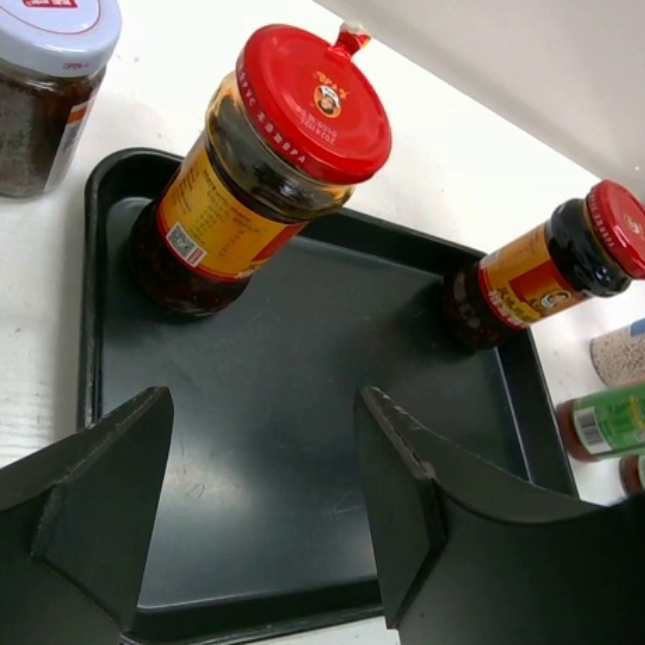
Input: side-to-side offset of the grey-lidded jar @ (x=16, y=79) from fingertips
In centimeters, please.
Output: Approximately 9.1 centimeters left.
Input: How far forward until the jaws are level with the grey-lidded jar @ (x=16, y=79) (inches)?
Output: About 4.6 inches.
